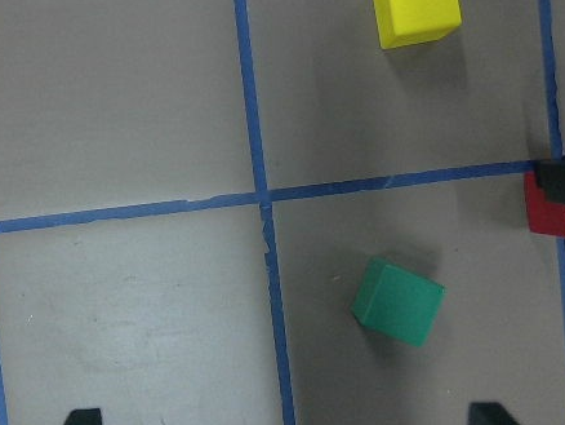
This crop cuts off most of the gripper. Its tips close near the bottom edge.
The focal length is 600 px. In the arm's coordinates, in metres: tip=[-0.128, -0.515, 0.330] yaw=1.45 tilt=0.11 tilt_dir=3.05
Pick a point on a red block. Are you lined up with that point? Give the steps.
Red block: at (556, 220)
Spot straight below the gripper: (255, 272)
Gap right in the image ≈ 0.226 m
Gap up in the image ≈ 0.039 m
Image right, in the arm's axes = (cos(yaw), sin(yaw)) = (cos(1.45), sin(1.45)) = (0.121, 0.993)
Image up, in the arm's axes = (-sin(yaw), cos(yaw)) = (-0.993, 0.121)
Move = gap right · image right + gap up · image up = 0.226 · (0.121, 0.993) + 0.039 · (-0.993, 0.121) = (-0.011, 0.229) m
New position = tip + move = (-0.128, -0.515) + (-0.011, 0.229) = (-0.139, -0.286) m
Length of the move = √((-0.011)² + 0.229²) = 0.229 m
Lined up (within 0.02 m)? 0.229 ≥ 0.02, so no
